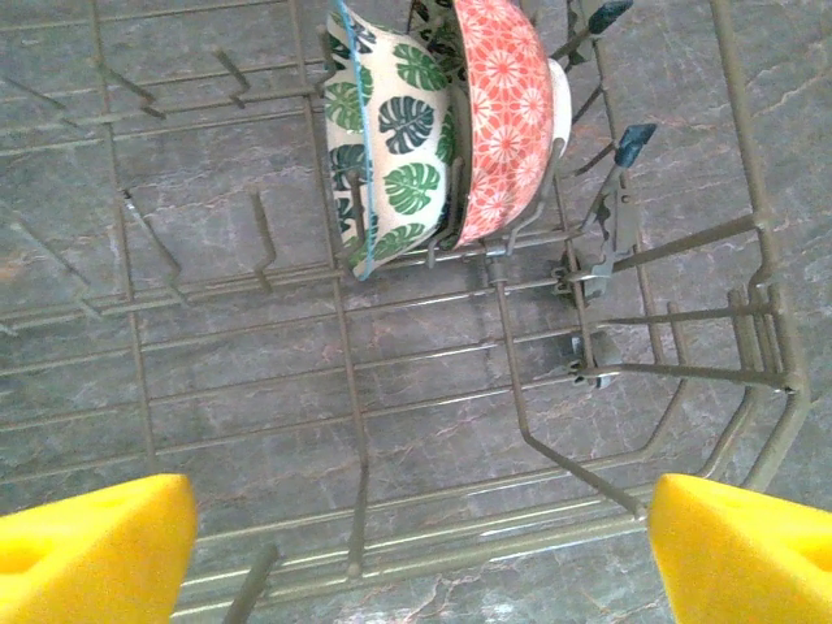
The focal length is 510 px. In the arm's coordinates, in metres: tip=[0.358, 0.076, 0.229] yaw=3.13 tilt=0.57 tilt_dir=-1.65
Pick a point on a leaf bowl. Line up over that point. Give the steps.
Leaf bowl: pixel (385, 96)
Where the gripper would land: (406, 406)
Error right in the picture ≈ -0.010 m
Error up in the picture ≈ 0.122 m
Picture right, in the arm's axes = (cos(yaw), sin(yaw)) = (cos(3.13), sin(3.13)) = (-1.000, 0.012)
Picture up, in the arm's axes = (-sin(yaw), cos(yaw)) = (-0.012, -1.000)
Move = error right × picture right + error up × picture up = -0.010 × (-1.000, 0.012) + 0.122 × (-0.012, -1.000) = (0.009, -0.122) m
Target = tip + move = (0.358, 0.076) + (0.009, -0.122) = (0.367, -0.046) m
Distance to move = √(0.009² + (-0.122)²) = 0.122 m
Lined up before the move (within 0.02 m)? 0.122 ≥ 0.02, so no
